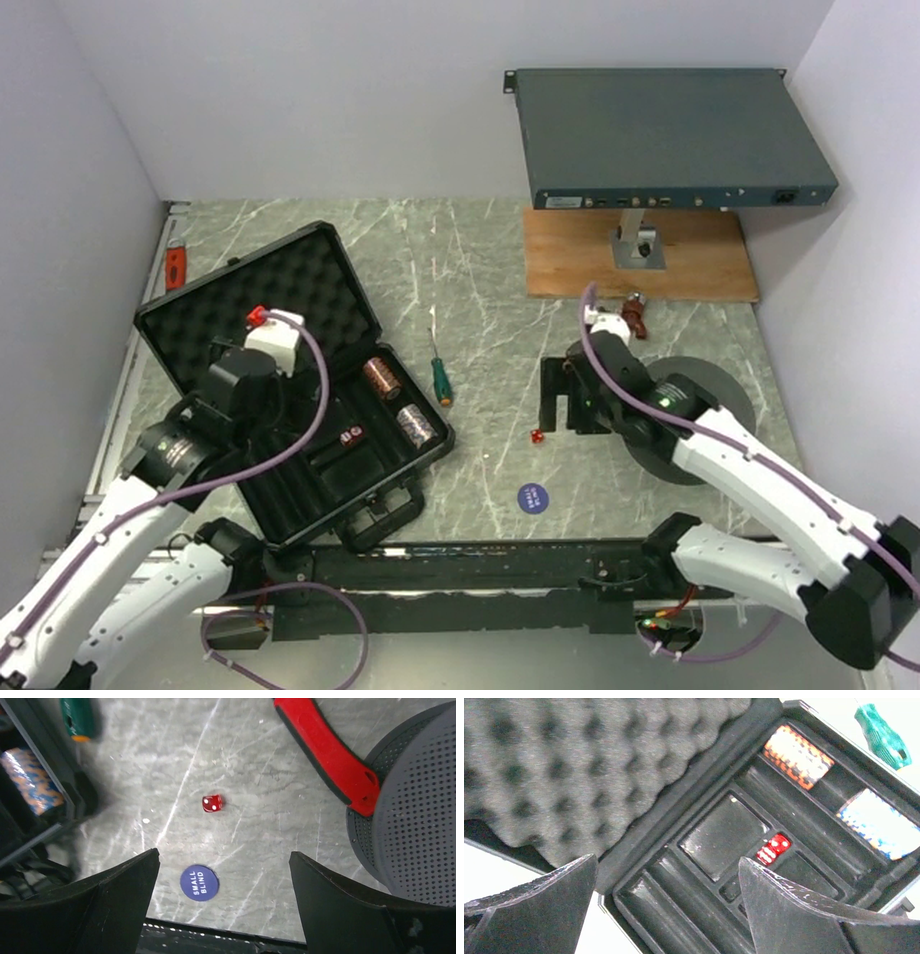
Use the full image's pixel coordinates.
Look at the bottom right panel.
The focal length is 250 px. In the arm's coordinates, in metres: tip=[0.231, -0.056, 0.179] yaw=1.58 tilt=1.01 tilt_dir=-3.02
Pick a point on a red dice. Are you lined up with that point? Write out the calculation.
Red dice: pixel (773, 848)
Going straight down, the gripper lands at: (694, 861)
Error right in the picture ~ 0.090 m
Error up in the picture ~ 0.016 m
Picture right, in the arm's axes = (cos(yaw), sin(yaw)) = (cos(1.58), sin(1.58)) = (-0.009, 1.000)
Picture up, in the arm's axes = (-sin(yaw), cos(yaw)) = (-1.000, -0.009)
Move = error right * picture right + error up * picture up = 0.090 * (-0.009, 1.000) + 0.016 * (-1.000, -0.009) = (-0.017, 0.090) m
Goal = tip + move = (0.231, -0.056) + (-0.017, 0.090) = (0.214, 0.034) m
Distance to move = sqrt((-0.017)**2 + 0.090**2) = 0.092 m
Lined up (within 0.02 m)? 0.092 >= 0.02, so no
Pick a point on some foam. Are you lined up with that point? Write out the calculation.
Foam: pixel (578, 762)
Going straight down, the gripper lands at: (694, 861)
Error right in the picture ~ -0.098 m
Error up in the picture ~ 0.090 m
Picture right, in the arm's axes = (cos(yaw), sin(yaw)) = (cos(1.58), sin(1.58)) = (-0.009, 1.000)
Picture up, in the arm's axes = (-sin(yaw), cos(yaw)) = (-1.000, -0.009)
Move = error right * picture right + error up * picture up = -0.098 * (-0.009, 1.000) + 0.090 * (-1.000, -0.009) = (-0.089, -0.099) m
Goal = tip + move = (0.231, -0.056) + (-0.089, -0.099) = (0.142, -0.155) m
Distance to move = sqrt((-0.089)**2 + (-0.099)**2) = 0.133 m
Lined up (within 0.02 m)? 0.133 >= 0.02, so no
